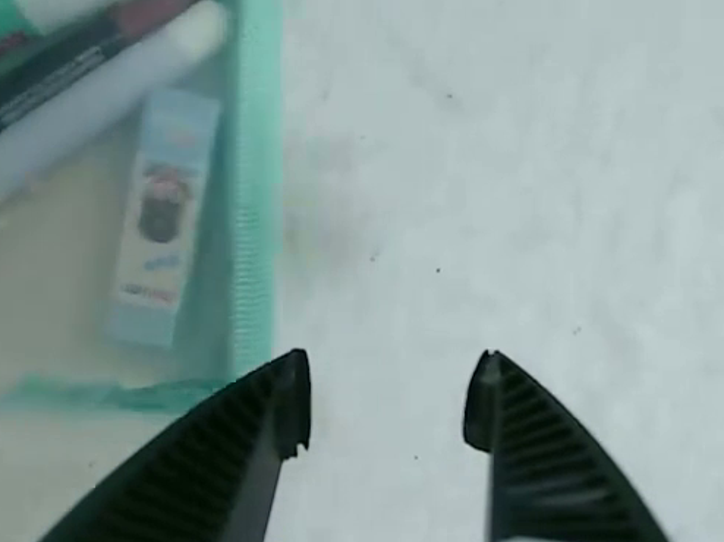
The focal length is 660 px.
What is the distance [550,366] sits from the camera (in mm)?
202

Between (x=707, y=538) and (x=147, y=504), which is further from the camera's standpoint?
(x=707, y=538)

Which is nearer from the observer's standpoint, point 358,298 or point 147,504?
point 147,504

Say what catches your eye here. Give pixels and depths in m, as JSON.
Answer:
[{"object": "small pale-blue stick", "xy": [160, 218], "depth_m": 0.176}, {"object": "dark pen", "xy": [24, 91], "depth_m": 0.169}, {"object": "pale marker", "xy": [82, 116], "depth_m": 0.172}]

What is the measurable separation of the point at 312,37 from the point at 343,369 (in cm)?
9.5

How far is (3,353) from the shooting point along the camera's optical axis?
175 mm

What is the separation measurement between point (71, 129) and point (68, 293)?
0.04 m

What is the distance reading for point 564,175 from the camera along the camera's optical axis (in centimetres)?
20.0

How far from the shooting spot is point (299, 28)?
0.613ft

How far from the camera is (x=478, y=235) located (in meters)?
0.20

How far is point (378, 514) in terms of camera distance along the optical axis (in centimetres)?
19.4

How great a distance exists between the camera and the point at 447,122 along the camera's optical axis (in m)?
0.19

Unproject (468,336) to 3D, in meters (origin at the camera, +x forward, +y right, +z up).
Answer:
(0.199, 0.031, -0.019)

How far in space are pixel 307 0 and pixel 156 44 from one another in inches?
1.73

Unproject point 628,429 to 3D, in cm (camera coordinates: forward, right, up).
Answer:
(20.6, 8.0, -4.8)

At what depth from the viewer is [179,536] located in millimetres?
87

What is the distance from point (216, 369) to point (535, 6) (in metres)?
0.14
